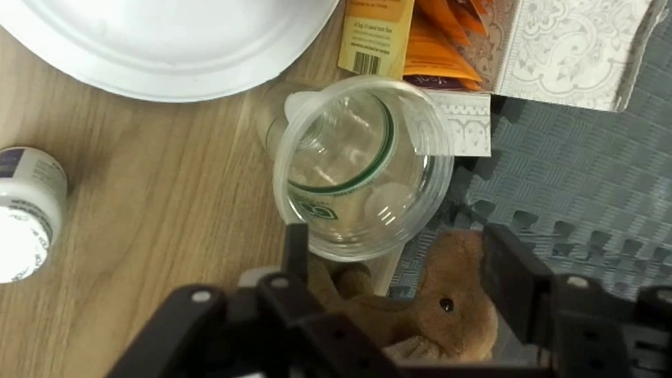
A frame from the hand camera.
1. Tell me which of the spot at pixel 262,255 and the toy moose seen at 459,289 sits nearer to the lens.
the toy moose seen at 459,289
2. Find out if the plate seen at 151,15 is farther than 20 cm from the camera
yes
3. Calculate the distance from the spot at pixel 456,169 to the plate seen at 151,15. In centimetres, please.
30.3 cm
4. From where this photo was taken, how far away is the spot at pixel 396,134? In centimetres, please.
28.8 cm
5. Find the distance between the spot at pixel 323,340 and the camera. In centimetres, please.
9.3 cm
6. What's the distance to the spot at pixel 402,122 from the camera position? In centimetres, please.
28.1 cm
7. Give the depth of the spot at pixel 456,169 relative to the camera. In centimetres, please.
47.0 cm
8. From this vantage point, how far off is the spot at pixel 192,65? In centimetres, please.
28.8 cm
